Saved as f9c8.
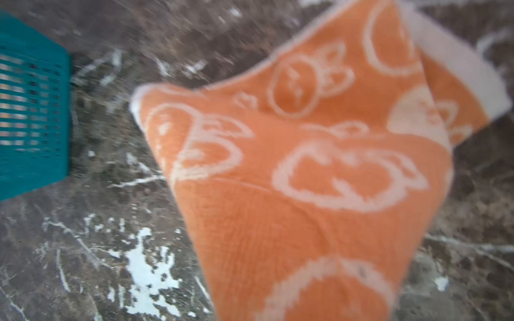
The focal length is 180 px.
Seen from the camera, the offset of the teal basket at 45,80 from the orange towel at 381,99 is 39 cm to the left, 6 cm up and 12 cm forward.
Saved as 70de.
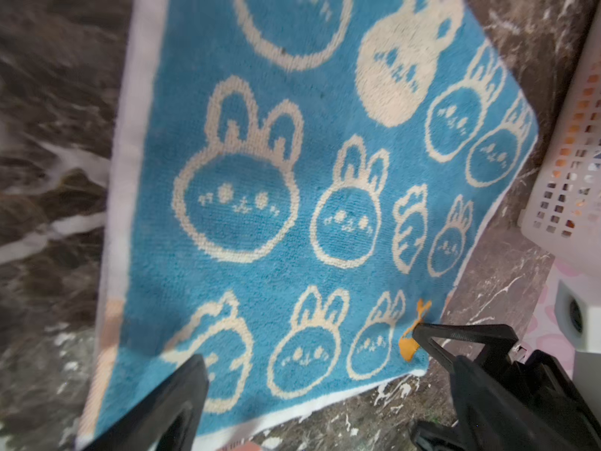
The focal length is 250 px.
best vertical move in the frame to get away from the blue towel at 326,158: down
